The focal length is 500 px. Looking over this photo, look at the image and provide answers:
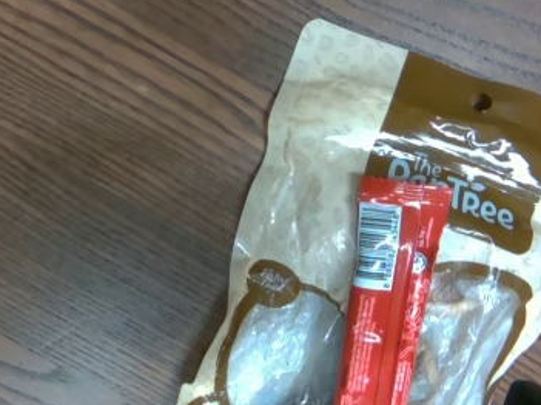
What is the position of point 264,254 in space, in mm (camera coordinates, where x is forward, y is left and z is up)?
(216, 3, -23)

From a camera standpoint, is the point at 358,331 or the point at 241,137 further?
the point at 241,137

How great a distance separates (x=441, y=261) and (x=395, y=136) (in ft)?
0.171

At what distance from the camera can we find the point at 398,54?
0.213 metres

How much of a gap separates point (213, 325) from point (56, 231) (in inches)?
3.34

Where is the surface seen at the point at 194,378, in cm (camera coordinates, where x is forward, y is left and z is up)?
(22.4, 3.5, -8.1)

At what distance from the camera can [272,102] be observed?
0.216 m

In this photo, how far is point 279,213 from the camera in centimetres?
21.2

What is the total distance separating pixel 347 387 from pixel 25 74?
18.8 cm

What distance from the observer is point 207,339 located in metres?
0.233

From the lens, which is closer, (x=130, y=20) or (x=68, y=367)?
(x=130, y=20)

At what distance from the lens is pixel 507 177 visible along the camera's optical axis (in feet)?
0.673

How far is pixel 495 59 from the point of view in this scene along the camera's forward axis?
0.218 metres

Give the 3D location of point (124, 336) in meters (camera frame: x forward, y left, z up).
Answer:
(0.232, 0.070, -0.064)

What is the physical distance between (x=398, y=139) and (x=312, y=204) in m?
0.042

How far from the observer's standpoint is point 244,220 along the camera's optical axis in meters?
0.219

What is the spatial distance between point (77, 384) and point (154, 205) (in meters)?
0.099

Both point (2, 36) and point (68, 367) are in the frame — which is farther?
point (68, 367)

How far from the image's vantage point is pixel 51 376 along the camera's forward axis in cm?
23.4

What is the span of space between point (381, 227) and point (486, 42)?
0.301 feet

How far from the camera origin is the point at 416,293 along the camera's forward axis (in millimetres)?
195
